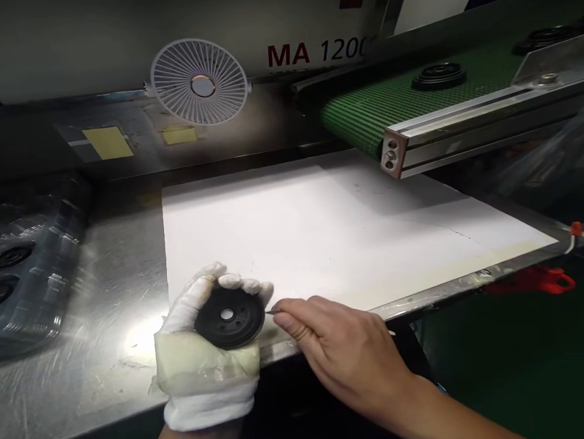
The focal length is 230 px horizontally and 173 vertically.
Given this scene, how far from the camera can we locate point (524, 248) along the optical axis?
0.38 metres

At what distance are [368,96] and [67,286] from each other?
58.4 cm

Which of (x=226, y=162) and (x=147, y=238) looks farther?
(x=226, y=162)

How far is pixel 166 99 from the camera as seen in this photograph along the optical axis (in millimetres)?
323

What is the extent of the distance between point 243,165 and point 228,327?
55.5 cm

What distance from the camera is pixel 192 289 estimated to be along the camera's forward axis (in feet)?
0.62

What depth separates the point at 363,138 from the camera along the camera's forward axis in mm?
321

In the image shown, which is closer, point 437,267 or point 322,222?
point 437,267

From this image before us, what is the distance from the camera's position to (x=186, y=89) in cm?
32.2

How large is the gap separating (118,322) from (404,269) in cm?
38.6

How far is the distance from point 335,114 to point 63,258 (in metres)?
0.52

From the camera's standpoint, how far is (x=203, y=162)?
599 mm

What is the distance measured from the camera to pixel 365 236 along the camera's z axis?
0.39 meters

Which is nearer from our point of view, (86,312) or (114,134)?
(86,312)

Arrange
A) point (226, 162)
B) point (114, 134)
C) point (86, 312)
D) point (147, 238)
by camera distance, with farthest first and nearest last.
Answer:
point (226, 162), point (114, 134), point (147, 238), point (86, 312)

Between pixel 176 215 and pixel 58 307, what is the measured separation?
9.32 inches

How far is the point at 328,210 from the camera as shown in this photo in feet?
1.43

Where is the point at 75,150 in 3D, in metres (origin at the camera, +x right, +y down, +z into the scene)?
(-0.468, -0.195, 0.433)

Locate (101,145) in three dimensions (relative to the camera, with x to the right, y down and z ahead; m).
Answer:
(-0.416, -0.212, 0.444)

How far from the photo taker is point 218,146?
0.57m

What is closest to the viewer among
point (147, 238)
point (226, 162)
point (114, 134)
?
point (147, 238)

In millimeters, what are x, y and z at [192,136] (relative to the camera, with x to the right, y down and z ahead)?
(-241, -265, 515)

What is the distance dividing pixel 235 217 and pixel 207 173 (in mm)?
307
